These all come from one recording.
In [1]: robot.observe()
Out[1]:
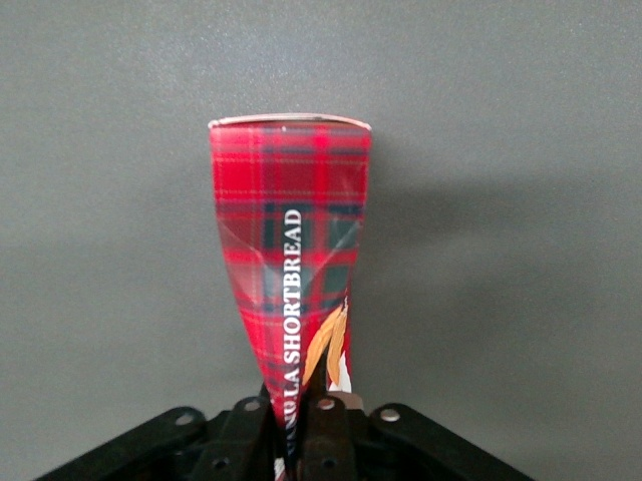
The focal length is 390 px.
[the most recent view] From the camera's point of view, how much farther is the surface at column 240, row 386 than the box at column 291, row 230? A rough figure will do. Around 13 centimeters.
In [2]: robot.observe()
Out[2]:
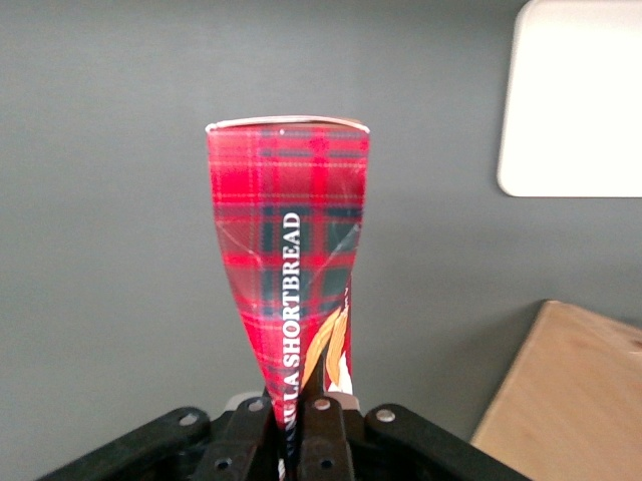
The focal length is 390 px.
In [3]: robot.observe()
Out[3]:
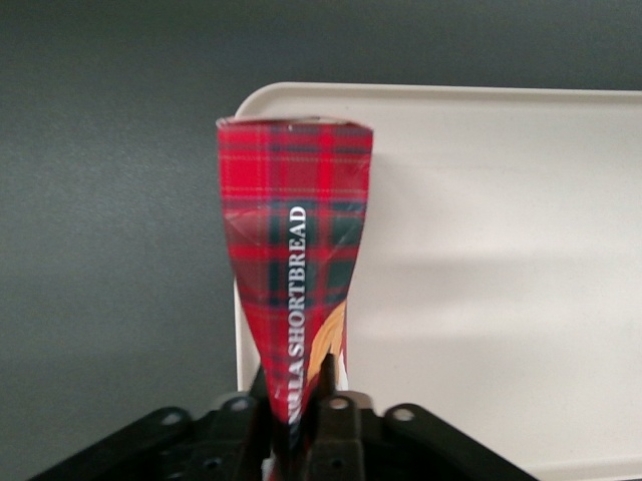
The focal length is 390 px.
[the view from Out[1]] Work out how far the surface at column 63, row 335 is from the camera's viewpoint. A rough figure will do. Around 23 centimeters.
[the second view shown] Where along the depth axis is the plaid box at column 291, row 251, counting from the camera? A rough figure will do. Around 10 centimeters.
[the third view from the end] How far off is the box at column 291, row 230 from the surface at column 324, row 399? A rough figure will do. Around 5 centimeters.
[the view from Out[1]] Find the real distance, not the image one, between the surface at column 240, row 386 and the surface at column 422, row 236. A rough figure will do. Around 14 centimeters.
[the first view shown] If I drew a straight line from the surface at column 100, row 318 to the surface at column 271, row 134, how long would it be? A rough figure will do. Around 18 centimeters.
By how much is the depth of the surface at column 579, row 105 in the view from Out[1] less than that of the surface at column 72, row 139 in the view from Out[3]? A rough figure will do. 4 centimeters.
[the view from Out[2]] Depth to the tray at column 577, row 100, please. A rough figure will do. Around 54 centimeters.
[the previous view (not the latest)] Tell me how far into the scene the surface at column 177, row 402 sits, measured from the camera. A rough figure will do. Around 68 centimeters.
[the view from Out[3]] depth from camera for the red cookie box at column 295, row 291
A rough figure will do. Around 11 centimeters.
